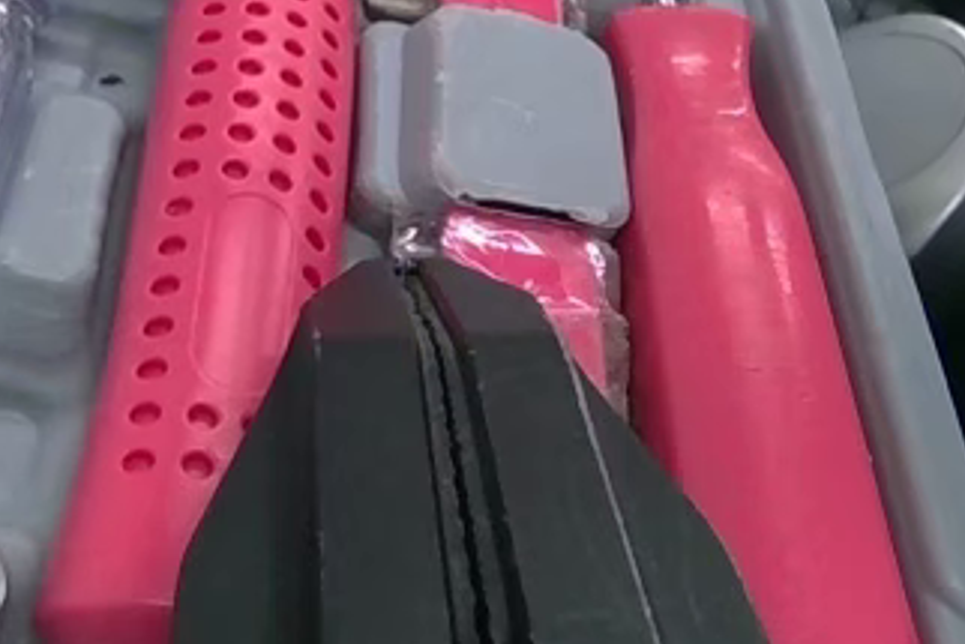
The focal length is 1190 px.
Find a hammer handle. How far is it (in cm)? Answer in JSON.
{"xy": [223, 208], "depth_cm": 10.9}
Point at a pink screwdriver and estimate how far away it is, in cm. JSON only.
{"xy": [747, 295], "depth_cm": 11.6}
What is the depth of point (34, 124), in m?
0.121
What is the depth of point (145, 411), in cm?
9.8
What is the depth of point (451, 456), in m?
0.068
